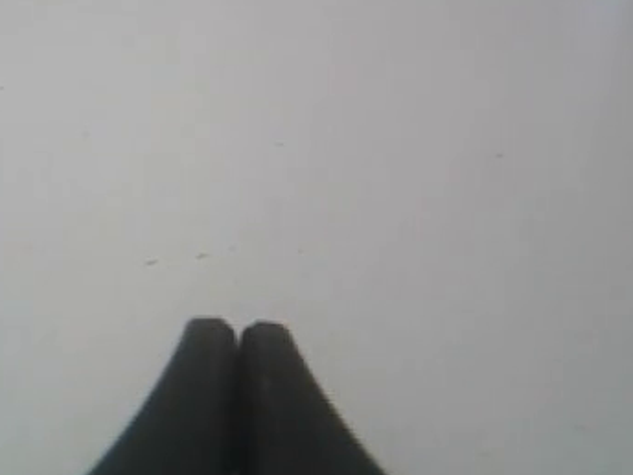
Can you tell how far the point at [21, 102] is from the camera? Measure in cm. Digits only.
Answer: 45.2
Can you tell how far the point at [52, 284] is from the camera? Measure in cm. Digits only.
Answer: 35.8
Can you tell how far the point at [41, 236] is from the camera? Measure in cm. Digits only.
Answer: 37.8
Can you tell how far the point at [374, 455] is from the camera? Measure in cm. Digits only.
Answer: 8.2
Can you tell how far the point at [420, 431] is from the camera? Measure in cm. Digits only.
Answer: 31.3
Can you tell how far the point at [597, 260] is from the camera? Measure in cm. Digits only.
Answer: 37.8
